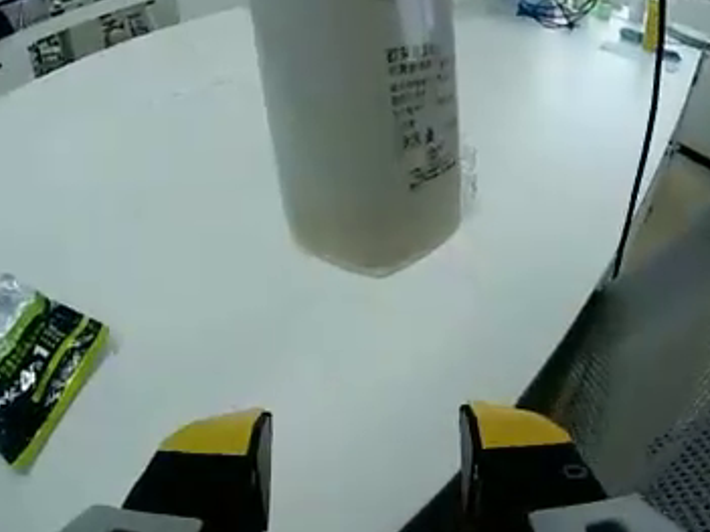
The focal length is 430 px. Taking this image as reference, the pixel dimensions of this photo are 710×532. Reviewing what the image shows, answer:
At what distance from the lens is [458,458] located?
0.186m

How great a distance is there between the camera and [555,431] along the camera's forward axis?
0.303 feet

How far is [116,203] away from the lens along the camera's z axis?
0.346 metres

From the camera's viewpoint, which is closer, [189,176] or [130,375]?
[130,375]

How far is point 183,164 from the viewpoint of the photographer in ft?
1.275

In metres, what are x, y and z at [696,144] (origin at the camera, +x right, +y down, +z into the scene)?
(1.875, -0.598, 1.714)

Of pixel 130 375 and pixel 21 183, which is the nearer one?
pixel 130 375

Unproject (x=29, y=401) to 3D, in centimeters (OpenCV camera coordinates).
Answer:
(-20.2, 9.2, 20.1)

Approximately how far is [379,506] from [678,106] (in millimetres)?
671

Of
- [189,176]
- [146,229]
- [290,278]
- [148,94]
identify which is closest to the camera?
[290,278]

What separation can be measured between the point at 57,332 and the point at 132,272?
0.074m

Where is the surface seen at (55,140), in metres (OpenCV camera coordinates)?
(-0.414, -0.159, 0.464)

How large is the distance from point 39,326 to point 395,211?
0.916ft

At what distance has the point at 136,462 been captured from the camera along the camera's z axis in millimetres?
185

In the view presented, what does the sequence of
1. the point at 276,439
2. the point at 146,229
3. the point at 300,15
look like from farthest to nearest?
the point at 146,229
the point at 276,439
the point at 300,15

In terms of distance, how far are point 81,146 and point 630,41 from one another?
3.710 feet

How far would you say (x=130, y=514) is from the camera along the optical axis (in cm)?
6.1

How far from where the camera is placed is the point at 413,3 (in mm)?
72

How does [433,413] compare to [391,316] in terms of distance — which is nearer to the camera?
[433,413]

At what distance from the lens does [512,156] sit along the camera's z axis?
375 millimetres

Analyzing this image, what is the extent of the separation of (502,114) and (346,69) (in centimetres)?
42.5

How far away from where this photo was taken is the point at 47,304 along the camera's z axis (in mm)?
254

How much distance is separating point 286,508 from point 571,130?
0.447 m
